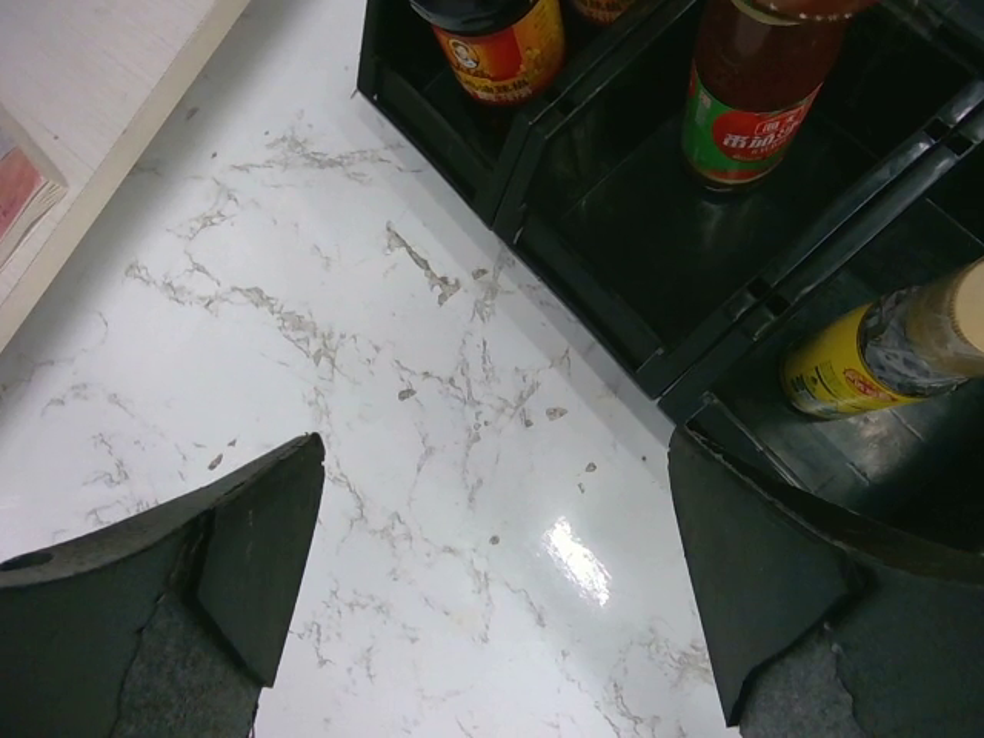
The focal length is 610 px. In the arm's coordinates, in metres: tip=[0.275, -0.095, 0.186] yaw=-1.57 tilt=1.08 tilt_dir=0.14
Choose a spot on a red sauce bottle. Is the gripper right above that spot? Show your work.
Red sauce bottle: pixel (760, 68)
Going straight down, the gripper lands at: (581, 464)
Offset right in the picture ~ 0.083 m
Offset up in the picture ~ 0.141 m
Picture right, in the arm's axes = (cos(yaw), sin(yaw)) = (cos(-1.57), sin(-1.57)) = (0.001, -1.000)
Picture up, in the arm's axes = (-sin(yaw), cos(yaw)) = (1.000, 0.001)
Move = offset right * picture right + offset up * picture up = 0.083 * (0.001, -1.000) + 0.141 * (1.000, 0.001) = (0.141, -0.083) m
Target = tip + move = (0.275, -0.095) + (0.141, -0.083) = (0.416, -0.178) m
Distance to move = sqrt(0.141**2 + (-0.083)**2) = 0.164 m
Lined up (within 0.02 m)? 0.164 >= 0.02, so no
